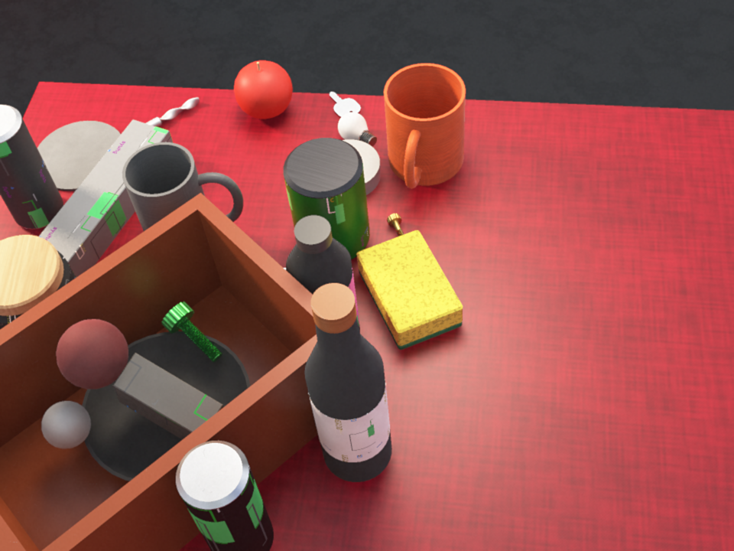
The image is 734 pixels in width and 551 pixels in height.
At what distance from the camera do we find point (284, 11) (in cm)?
253.6

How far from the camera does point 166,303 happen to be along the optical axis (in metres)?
0.911

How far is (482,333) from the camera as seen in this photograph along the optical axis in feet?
2.981

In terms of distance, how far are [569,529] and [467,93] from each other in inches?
65.07

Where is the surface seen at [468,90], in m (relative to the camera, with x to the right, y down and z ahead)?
(0.241, -0.440, 2.323)

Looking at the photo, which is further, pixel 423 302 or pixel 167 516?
pixel 423 302

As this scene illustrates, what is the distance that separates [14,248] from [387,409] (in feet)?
1.213

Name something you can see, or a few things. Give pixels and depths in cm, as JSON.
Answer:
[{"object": "bolt", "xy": [183, 322], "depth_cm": 88.0}, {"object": "ball", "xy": [66, 425], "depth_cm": 80.4}]

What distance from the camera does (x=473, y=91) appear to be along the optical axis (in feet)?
7.613

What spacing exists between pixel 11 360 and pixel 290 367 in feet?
0.793

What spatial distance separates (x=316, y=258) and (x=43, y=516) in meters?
0.320

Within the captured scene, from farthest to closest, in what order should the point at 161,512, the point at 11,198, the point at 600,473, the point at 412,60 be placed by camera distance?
the point at 412,60 → the point at 11,198 → the point at 600,473 → the point at 161,512

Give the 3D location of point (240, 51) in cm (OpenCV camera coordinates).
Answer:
(-31.8, -56.3, 245.6)

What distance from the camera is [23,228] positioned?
1.019 metres

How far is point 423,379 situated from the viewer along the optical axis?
0.884 metres

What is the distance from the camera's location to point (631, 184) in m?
1.000

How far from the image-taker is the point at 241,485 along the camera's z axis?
693mm

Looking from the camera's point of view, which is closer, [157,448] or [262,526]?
[262,526]
